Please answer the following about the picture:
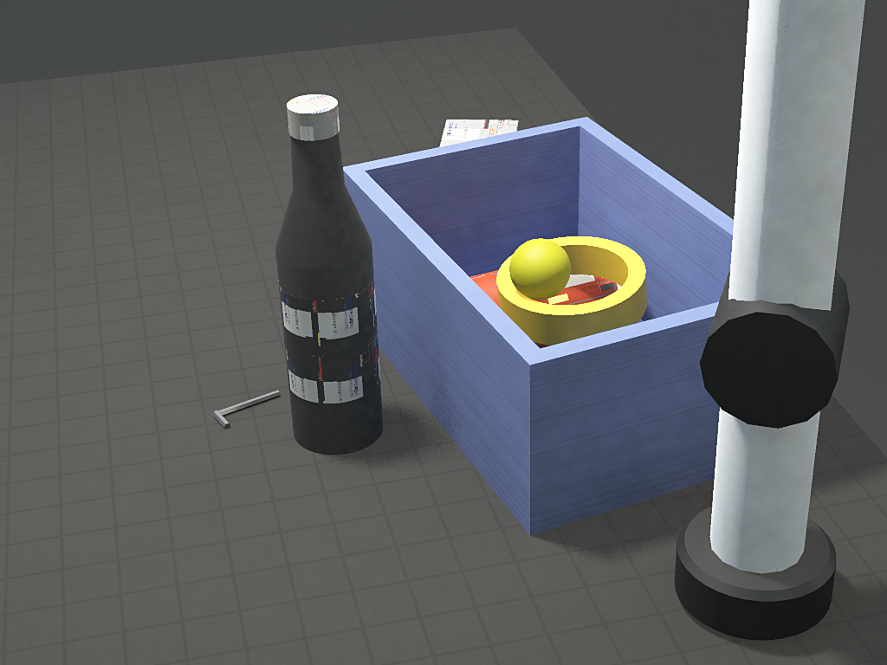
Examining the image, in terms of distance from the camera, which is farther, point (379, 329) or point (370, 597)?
point (379, 329)

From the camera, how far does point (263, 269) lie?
3.910 ft

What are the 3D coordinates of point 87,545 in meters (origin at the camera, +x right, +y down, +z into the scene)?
(-0.214, 0.128, 0.895)

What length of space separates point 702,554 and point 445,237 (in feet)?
1.257

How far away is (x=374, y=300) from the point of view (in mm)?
938

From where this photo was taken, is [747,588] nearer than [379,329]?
Yes

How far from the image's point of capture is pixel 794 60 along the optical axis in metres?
0.655

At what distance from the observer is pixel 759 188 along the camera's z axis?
693 millimetres

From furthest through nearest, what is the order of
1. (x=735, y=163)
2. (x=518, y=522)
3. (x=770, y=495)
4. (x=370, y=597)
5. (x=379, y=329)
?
1. (x=735, y=163)
2. (x=379, y=329)
3. (x=518, y=522)
4. (x=370, y=597)
5. (x=770, y=495)

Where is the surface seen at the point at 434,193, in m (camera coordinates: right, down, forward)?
(-0.007, -0.102, 1.093)

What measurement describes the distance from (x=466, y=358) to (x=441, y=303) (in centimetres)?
4.2

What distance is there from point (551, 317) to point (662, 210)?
0.142 metres

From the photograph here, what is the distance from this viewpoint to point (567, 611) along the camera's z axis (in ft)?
2.723

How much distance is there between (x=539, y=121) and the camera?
1.437 m

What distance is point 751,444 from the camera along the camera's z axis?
761 millimetres

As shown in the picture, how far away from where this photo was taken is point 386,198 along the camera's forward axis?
1.019m

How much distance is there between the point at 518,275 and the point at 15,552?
353 millimetres

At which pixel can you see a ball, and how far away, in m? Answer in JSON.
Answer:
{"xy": [540, 268], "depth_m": 0.948}
